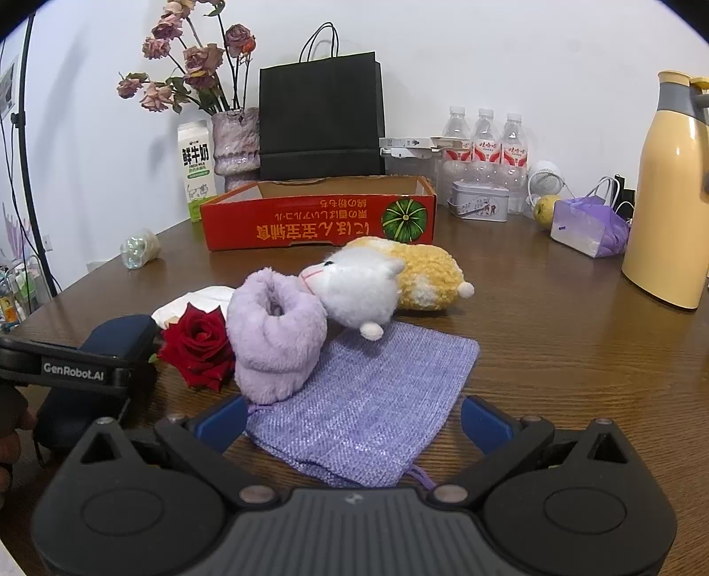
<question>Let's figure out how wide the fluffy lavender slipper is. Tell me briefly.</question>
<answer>It's about 53 millimetres across.</answer>
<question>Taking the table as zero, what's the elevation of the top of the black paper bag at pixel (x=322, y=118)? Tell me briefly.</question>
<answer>It reaches 305 millimetres.</answer>
